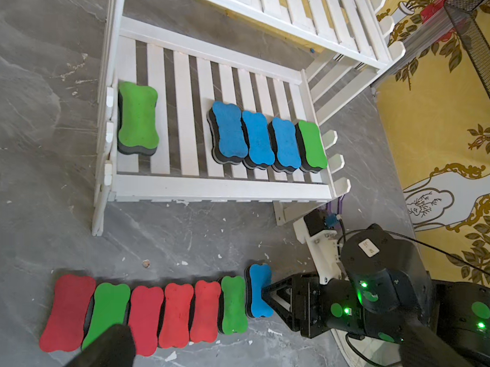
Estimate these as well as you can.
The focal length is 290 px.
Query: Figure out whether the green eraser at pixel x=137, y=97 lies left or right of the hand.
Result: left
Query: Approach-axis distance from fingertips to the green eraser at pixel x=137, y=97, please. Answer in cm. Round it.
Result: 23
